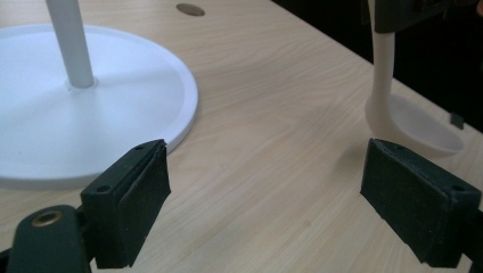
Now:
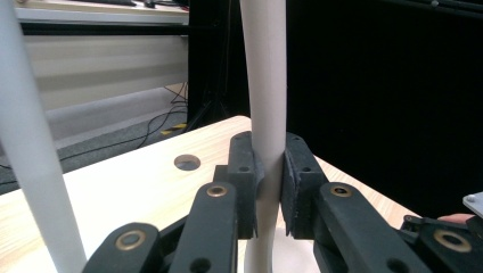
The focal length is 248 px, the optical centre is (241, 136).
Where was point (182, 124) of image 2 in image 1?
hidden
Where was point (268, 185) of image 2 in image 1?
moved
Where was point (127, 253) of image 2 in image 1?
on the gripper
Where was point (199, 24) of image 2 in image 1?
out of view
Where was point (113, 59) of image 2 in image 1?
out of view
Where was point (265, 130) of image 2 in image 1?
moved
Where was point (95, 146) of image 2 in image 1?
hidden
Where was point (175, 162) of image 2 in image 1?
[178, 6]
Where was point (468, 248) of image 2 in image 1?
on the gripper
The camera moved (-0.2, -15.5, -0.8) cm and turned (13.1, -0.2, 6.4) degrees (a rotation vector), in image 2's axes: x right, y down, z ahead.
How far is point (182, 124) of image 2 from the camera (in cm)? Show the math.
Match in image 1: hidden, so can't triangulate
Estimated depth ≈ 186.1 cm
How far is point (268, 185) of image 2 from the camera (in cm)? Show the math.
Match in image 1: it moved, so can't triangulate
Estimated depth ≈ 9.3 cm
